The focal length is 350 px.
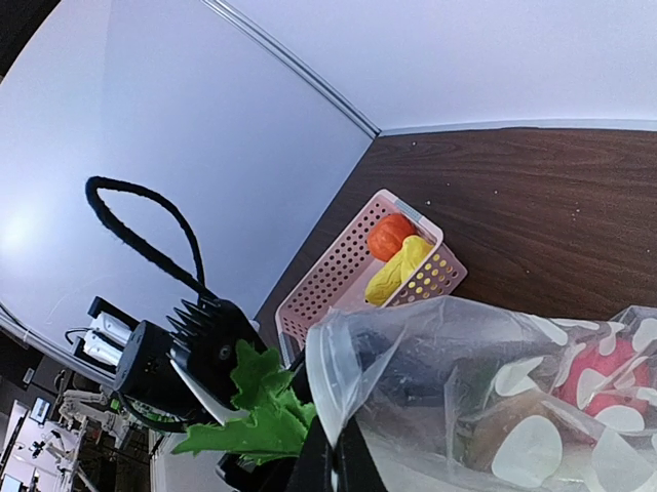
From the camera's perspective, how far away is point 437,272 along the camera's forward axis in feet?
1.382

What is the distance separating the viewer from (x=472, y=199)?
20.14 inches

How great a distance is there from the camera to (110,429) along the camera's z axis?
1207 mm

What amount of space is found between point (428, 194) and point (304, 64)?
515 mm

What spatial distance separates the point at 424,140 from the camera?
0.717 metres

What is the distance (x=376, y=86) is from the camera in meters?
0.740

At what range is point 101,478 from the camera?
2583 mm

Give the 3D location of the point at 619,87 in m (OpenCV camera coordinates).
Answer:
(0.367, -0.201, 0.309)

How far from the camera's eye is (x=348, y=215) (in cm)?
79.6

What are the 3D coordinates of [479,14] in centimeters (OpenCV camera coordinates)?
(20.2, -31.6, 37.9)

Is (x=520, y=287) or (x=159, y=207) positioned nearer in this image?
(x=520, y=287)

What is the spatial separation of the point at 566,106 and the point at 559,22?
0.146 metres

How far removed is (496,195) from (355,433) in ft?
1.566

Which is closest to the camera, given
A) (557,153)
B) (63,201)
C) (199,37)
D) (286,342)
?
(557,153)

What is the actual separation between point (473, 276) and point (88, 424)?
178.27 inches

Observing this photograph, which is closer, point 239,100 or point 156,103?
point 156,103

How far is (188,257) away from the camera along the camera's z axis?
840 mm

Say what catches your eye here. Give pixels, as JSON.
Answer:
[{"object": "green leafy toy", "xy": [257, 414]}]
